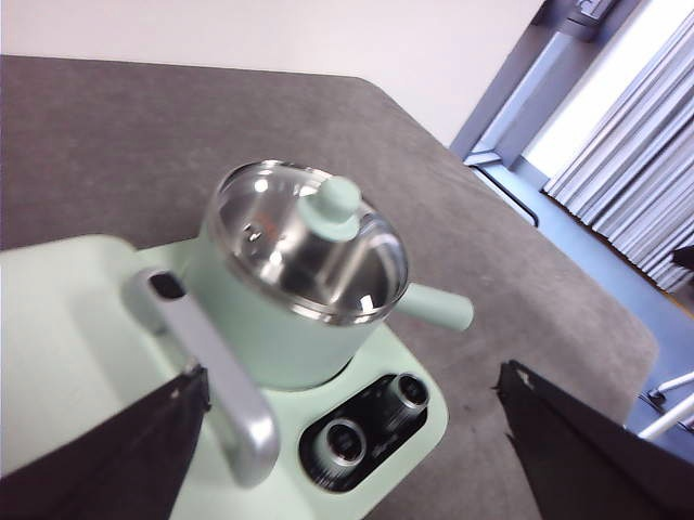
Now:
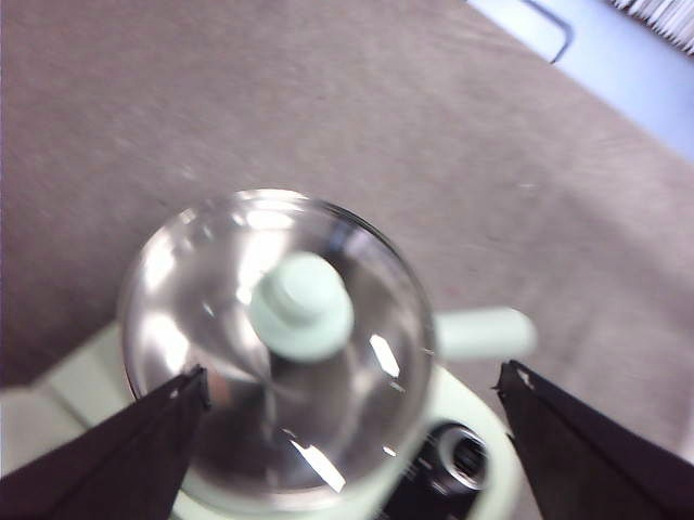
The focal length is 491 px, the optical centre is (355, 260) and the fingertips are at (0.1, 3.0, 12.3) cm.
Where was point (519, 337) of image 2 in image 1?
[462, 314]
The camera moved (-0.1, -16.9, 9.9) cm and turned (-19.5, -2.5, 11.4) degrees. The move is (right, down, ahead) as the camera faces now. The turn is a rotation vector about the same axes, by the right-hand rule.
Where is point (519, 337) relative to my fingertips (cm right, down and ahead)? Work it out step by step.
Same point in image 1: (462, 314)
Lens distortion: small
Without the rotation = (462, 314) rotated by (19.5, 2.5, -11.4) degrees = (480, 120)
Shift in y = 120 - 337 = -217 px
Pixels from centre = 120 - 260 = -140 px
Depth = (focal length × move down - pixels from centre × move ahead) / shift = (491 × (-16.9) - (-140) × 9.9) / (-217) = (-8297.9 - (-1386)) / (-217) = -6911.9 / (-217) = 31.9 cm
Right of the camera = (x - centre x) × depth / focal length = (519 - 355) × 31.9 / 491 = 10.7 cm
Down from the camera = (y - centre y) × depth / focal length = (337 - 260) × 31.9 / 491 = 5.0 cm
From the fingertips = (right, down, depth) - fingertips = (10.7, 5.0, 31.9) - (0.1, 3.0, 12.3) = (10.6, 2.0, 19.6) cm
Would the fingertips close on that exact spot? no
